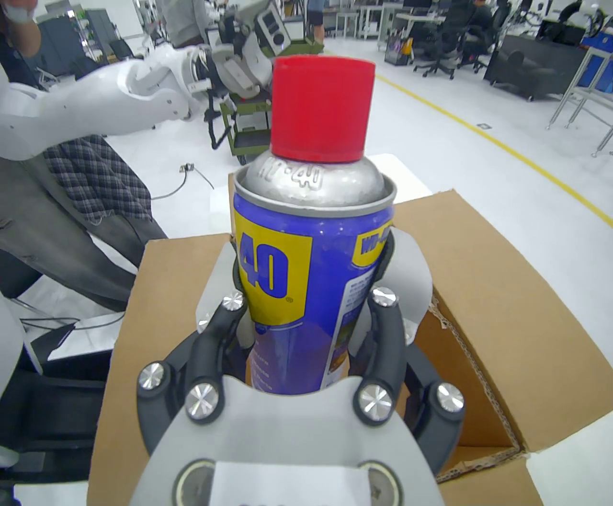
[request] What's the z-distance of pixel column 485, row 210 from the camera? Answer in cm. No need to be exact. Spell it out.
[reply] One hundred forty-seven centimetres
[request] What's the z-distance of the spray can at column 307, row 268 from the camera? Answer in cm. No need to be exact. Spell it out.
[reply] Eight centimetres
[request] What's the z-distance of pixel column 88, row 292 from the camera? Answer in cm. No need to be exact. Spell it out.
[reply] Seventy-three centimetres
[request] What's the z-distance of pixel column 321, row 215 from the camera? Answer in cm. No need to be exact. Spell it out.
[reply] Seven centimetres
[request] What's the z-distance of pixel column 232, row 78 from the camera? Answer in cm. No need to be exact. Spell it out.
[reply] Thirty centimetres
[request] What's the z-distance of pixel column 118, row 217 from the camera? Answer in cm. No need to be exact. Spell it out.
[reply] Seventy centimetres
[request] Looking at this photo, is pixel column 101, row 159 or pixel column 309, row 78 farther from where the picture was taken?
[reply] Pixel column 101, row 159
